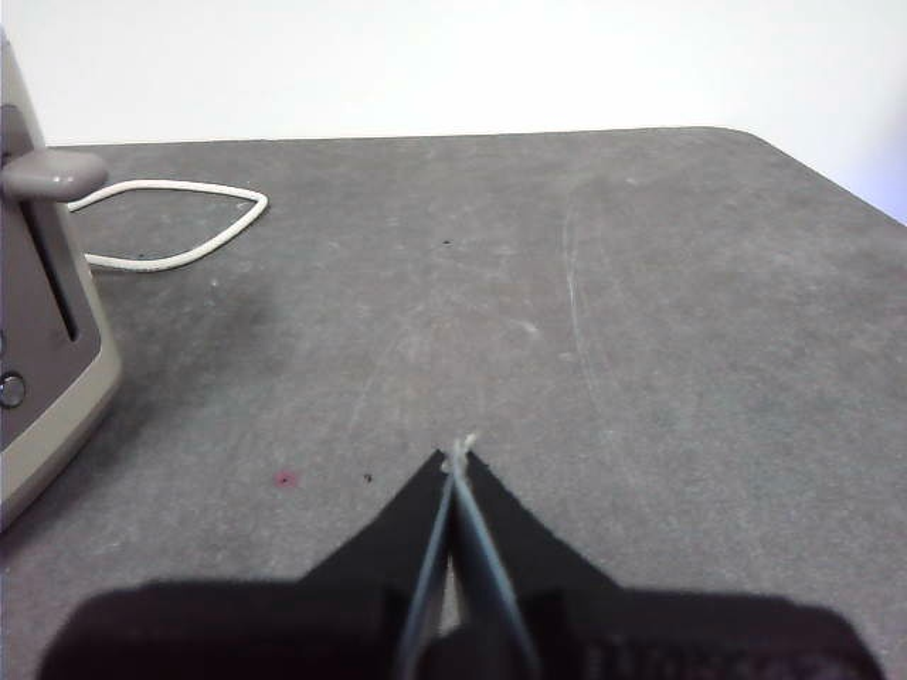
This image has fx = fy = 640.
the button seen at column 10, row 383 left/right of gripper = left
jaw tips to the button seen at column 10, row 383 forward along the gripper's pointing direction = 10.2 cm
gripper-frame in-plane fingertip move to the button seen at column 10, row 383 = left 16.9 cm, down 3.0 cm
